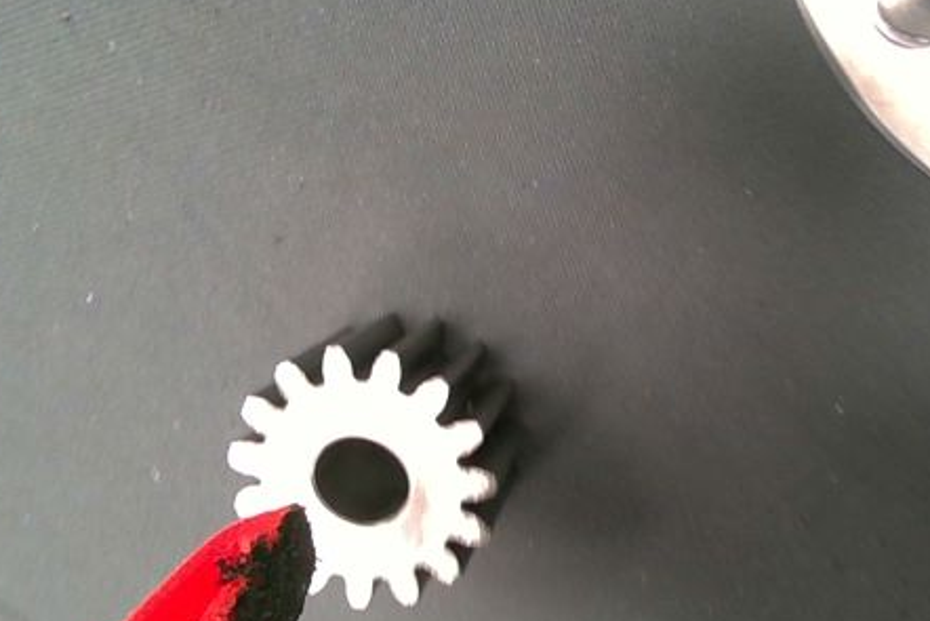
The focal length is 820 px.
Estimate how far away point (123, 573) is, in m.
0.163
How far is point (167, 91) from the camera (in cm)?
13.8
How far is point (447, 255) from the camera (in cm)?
14.0
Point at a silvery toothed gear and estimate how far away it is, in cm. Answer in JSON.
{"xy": [371, 438], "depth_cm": 11.8}
